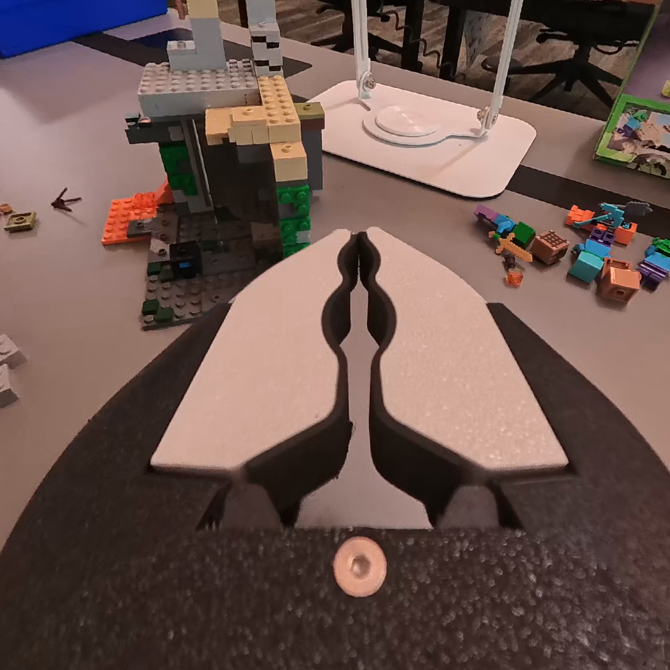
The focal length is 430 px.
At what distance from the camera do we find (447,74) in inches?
69.04

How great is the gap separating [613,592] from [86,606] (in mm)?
57

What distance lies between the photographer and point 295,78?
18.72 inches

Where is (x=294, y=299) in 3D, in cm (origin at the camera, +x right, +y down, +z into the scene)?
(-0.9, -0.9, 9.7)

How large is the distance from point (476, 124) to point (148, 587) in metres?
0.443

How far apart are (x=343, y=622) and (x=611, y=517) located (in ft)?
0.124

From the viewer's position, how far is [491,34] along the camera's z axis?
2.537 meters

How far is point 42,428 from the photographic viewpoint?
215 millimetres

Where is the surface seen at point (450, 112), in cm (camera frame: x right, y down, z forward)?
(12.0, -23.3, 40.9)

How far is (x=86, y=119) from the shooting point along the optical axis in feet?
1.330

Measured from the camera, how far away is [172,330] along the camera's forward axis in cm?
24.9

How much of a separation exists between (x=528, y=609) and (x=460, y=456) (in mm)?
21

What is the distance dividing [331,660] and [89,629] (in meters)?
0.025

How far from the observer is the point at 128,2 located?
57.7 centimetres

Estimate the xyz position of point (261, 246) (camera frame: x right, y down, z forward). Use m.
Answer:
(-0.047, -0.061, 0.282)

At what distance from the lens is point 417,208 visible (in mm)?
318

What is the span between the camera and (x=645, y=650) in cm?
4.8
